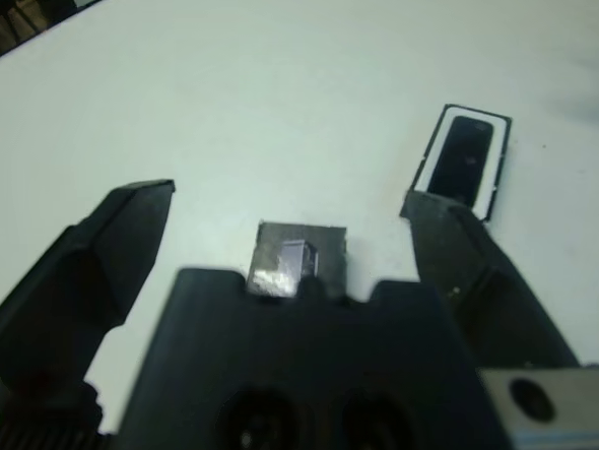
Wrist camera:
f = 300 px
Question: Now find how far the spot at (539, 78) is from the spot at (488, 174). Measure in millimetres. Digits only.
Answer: 178

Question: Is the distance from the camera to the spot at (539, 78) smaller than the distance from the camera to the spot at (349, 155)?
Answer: Nope

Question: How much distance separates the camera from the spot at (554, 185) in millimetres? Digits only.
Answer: 223

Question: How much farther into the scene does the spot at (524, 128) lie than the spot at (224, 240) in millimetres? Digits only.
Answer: 48

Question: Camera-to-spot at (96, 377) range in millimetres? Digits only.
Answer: 161

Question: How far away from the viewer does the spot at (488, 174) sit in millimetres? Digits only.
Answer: 203

